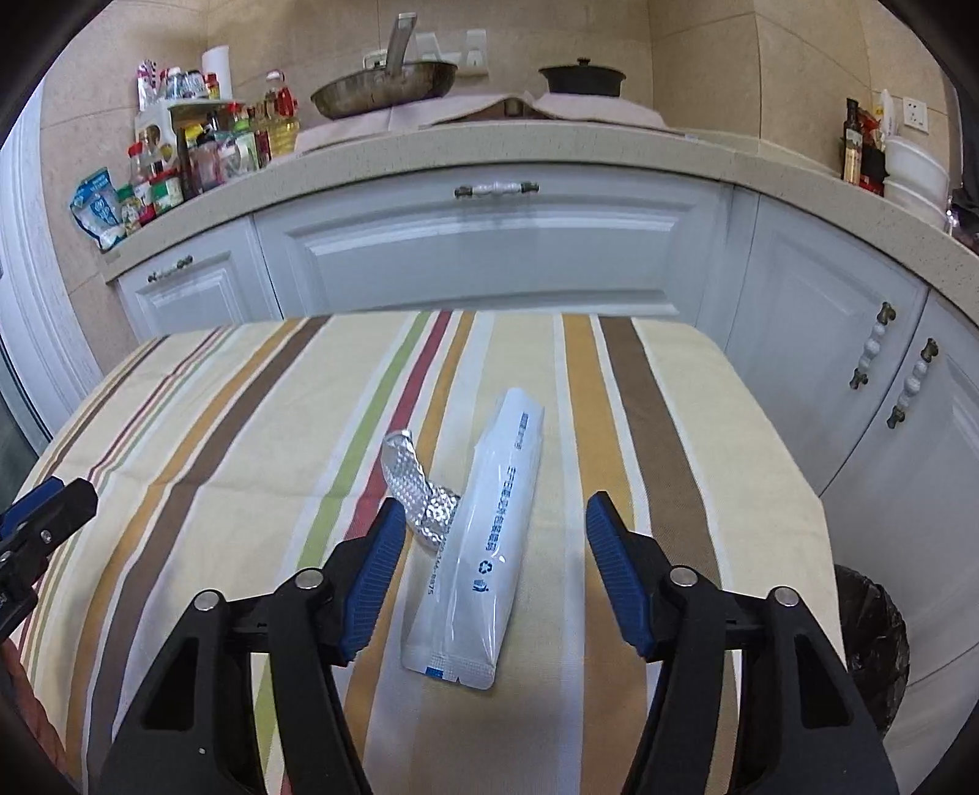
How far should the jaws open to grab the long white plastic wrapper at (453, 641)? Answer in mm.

28

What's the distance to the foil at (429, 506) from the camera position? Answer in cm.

15.9

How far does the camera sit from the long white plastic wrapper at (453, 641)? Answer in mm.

104

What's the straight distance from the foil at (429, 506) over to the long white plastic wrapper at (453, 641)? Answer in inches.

2.6

